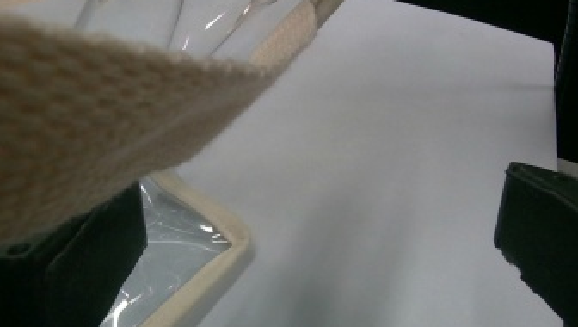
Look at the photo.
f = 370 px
depth reading for the point at 286,181:
0.22 m.
camera depth of the point at 368,259:
0.18 m.
the point at 334,229 depth (from camera):
0.19 m.
distance from camera to the point at 341,198:
0.21 m.
viewer distance to the point at 250,181:
0.21 m.
